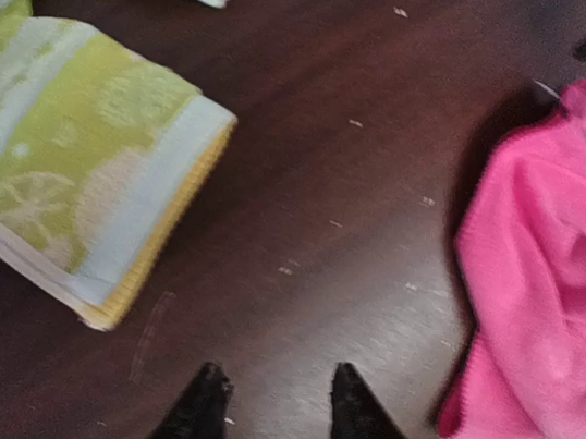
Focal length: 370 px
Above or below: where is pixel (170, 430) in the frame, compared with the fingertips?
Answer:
Pixel (170, 430) appears below the fingertips in the frame.
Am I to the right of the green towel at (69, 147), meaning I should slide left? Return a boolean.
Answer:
True
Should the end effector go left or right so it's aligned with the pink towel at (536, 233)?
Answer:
That's right.
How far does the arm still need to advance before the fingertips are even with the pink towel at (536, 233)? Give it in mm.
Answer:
Looks like 87 mm.
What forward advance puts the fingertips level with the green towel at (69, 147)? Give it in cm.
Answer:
8.8 cm along the approach axis.
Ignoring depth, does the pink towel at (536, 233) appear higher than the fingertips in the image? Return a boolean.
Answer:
True.
